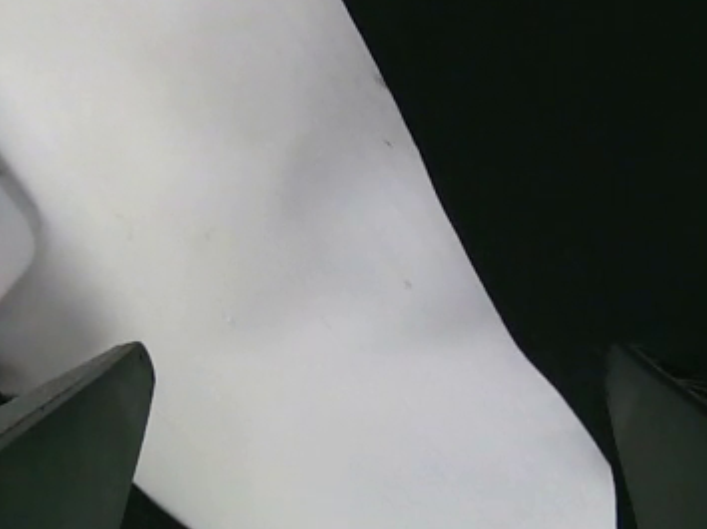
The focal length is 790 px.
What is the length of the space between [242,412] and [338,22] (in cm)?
14.7

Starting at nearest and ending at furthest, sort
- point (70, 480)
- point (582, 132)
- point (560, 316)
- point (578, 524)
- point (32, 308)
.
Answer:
point (70, 480) → point (582, 132) → point (560, 316) → point (578, 524) → point (32, 308)

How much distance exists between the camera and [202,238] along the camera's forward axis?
0.735ft

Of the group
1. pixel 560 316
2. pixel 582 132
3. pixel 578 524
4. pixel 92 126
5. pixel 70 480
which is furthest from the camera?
pixel 92 126

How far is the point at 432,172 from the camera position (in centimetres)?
16.6

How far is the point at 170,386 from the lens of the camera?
11.06 inches

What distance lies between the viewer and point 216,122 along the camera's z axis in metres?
0.195

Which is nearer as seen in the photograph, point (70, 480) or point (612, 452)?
point (70, 480)

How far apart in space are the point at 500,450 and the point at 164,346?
122 millimetres

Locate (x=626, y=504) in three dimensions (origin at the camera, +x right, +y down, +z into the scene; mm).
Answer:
(67, 59, 188)

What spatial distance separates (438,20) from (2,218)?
6.55 inches

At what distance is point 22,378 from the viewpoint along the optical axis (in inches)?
13.66

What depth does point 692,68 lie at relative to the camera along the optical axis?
125mm

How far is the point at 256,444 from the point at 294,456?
0.054 ft

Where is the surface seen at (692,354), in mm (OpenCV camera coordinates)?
(67, 18, 153)

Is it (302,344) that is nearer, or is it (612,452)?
(612,452)

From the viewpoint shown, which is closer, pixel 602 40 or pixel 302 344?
pixel 602 40

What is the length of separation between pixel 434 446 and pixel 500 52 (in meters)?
0.116

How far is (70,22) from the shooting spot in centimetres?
20.5

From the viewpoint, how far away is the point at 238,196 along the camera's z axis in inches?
8.09

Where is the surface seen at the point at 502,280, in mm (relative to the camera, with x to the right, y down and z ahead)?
(33, 4, 171)

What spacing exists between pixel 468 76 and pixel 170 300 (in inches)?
5.41

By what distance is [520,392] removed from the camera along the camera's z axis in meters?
0.188
